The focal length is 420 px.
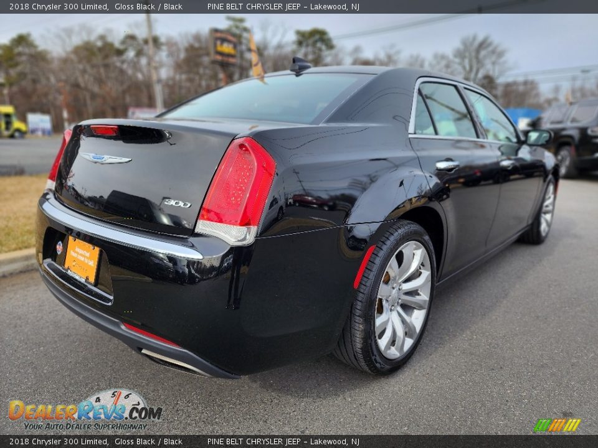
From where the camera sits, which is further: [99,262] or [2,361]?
[2,361]

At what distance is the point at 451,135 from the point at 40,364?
2.80 m

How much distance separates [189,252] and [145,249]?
0.64ft

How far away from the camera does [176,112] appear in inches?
105

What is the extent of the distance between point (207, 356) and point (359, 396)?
829mm

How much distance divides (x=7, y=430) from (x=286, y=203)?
1.50 m

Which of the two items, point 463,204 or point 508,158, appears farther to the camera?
point 508,158

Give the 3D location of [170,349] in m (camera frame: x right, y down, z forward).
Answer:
(-0.48, 0.47, 1.56)

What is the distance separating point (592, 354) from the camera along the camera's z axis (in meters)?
2.37

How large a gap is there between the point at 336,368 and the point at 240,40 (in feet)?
188

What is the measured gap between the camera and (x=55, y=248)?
79.4 inches

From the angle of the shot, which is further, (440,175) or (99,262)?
(440,175)

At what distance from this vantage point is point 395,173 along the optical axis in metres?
2.01

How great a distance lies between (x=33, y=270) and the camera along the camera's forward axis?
12.0ft

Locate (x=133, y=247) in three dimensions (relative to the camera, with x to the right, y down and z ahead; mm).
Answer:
(-622, 88, 1577)

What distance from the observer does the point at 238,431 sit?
175 centimetres

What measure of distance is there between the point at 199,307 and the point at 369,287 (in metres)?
0.77

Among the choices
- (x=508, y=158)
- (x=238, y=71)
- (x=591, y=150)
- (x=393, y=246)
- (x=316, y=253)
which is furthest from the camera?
(x=238, y=71)

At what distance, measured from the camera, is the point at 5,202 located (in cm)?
571

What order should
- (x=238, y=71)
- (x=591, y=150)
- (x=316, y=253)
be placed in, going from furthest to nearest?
(x=238, y=71) → (x=591, y=150) → (x=316, y=253)

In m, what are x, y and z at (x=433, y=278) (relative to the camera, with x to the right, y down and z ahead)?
(0.76, 0.31, 2.36)

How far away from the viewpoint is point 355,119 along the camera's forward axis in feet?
6.81

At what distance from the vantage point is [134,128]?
1.77 meters
